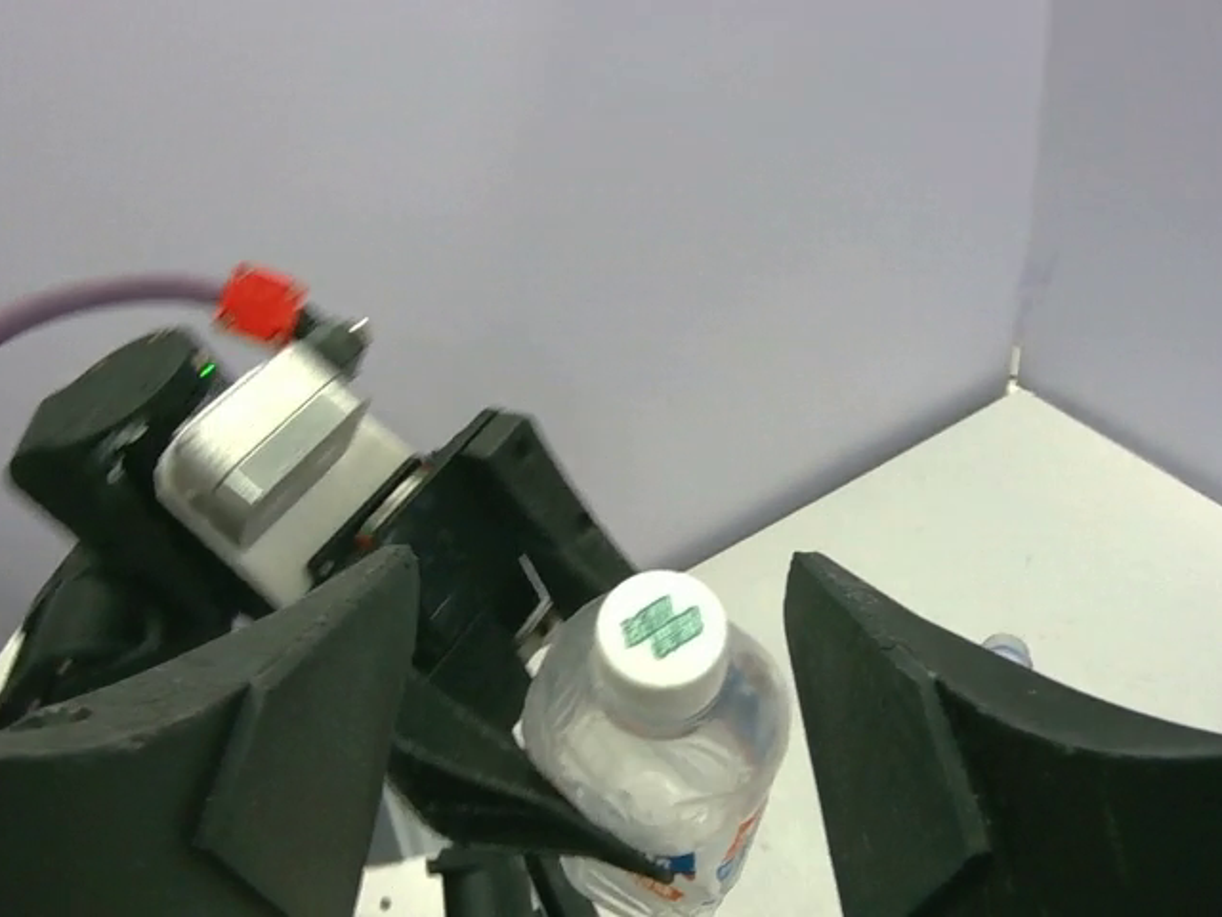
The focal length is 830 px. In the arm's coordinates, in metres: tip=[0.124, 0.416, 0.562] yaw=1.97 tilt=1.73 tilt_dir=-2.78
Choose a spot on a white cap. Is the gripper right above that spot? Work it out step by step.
White cap: at (663, 616)
Where the gripper would land: (652, 718)
Error right in the image ≈ 0.006 m
Error up in the image ≈ 0.017 m
Image right, in the arm's axes = (cos(yaw), sin(yaw)) = (cos(1.97), sin(1.97)) = (-0.389, 0.921)
Image up, in the arm's axes = (-sin(yaw), cos(yaw)) = (-0.921, -0.389)
Move = error right × image right + error up × image up = 0.006 × (-0.389, 0.921) + 0.017 × (-0.921, -0.389) = (-0.018, -0.001) m
Goal = tip + move = (0.124, 0.416) + (-0.018, -0.001) = (0.106, 0.415) m
Distance to move = √((-0.018)² + (-0.001)²) = 0.018 m
Lined up (within 0.02 m)? 0.018 < 0.02, so yes
